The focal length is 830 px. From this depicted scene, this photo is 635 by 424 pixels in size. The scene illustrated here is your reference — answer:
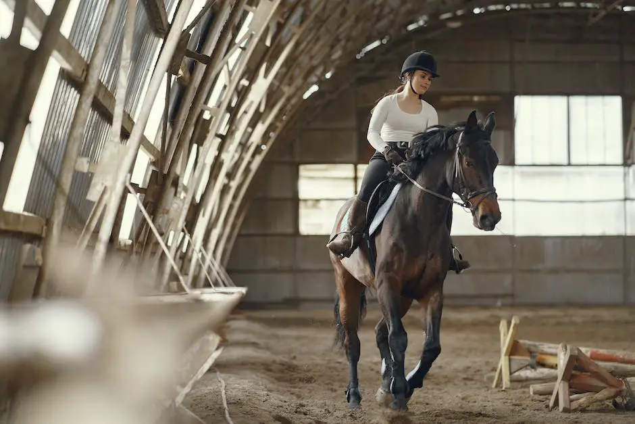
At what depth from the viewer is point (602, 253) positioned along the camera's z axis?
2177 cm

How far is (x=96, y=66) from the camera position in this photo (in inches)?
208

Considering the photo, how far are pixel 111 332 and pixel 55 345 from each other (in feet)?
1.25

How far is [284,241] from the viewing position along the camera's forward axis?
2169 centimetres

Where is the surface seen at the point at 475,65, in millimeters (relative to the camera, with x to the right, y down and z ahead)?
(4220, -3887, 22094)

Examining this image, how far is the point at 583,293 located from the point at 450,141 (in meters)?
17.2

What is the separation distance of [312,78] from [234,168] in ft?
15.4

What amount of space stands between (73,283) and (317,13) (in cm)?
863

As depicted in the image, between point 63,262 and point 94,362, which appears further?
point 63,262

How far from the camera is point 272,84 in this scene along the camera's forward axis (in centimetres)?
1642

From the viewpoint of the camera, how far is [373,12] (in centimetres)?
1847

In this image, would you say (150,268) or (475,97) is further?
(475,97)

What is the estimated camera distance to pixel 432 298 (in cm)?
591

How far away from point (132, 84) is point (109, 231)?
7.48 ft

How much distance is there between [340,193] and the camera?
2148 centimetres

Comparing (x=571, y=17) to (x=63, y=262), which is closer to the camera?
(x=63, y=262)

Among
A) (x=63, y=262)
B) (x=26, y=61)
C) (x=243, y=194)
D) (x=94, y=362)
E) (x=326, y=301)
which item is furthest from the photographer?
(x=326, y=301)

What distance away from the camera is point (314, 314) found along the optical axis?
64.8 feet

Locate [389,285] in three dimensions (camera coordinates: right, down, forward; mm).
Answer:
(516, 528, 5945)

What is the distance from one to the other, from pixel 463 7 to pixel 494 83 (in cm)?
214

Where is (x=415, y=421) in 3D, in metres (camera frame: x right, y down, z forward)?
(0.70, 1.49, 5.90)

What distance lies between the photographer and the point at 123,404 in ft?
11.6

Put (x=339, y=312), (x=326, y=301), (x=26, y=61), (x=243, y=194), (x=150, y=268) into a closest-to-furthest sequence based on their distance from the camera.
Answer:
(x=26, y=61), (x=339, y=312), (x=150, y=268), (x=243, y=194), (x=326, y=301)
